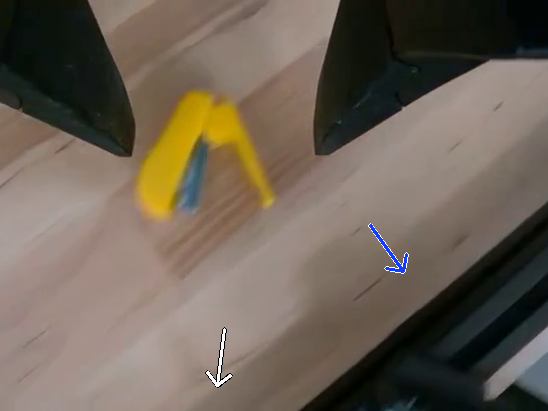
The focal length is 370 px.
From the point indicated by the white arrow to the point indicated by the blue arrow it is 0.075 meters.
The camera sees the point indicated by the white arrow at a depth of 0.121 meters.
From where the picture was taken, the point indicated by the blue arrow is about 0.133 meters away.
